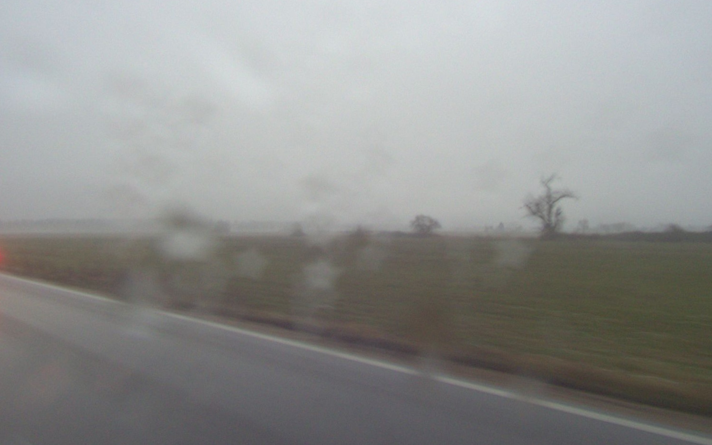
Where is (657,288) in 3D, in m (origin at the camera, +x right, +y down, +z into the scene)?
(13.82, 2.93, 22.02)

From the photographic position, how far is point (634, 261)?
38716mm

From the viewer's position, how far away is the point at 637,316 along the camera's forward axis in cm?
1447

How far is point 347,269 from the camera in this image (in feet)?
108

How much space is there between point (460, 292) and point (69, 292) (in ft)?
46.6

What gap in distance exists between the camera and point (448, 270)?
31.5m

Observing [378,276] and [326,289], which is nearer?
[326,289]

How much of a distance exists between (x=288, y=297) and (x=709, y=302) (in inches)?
610

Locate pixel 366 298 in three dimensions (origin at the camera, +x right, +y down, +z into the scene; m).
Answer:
(0.39, 2.90, 18.65)

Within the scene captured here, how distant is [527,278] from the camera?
2589 cm

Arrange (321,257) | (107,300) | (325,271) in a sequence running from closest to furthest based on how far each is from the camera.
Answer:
(107,300) < (325,271) < (321,257)

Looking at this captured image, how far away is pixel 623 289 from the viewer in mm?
21510

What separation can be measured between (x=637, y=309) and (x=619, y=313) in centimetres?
154

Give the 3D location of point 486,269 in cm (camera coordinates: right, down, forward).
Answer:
(898, 311, 3286)

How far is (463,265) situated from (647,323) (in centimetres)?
2152

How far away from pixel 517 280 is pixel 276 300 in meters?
14.0

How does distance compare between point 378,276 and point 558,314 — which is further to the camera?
point 378,276

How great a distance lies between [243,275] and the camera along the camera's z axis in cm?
2751

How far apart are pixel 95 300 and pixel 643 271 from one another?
3139 cm

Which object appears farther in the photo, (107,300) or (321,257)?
(321,257)

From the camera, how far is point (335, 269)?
32.7 meters

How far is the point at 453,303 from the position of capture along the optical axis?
57.5 feet

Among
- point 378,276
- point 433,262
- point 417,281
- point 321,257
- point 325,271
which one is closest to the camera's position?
point 417,281
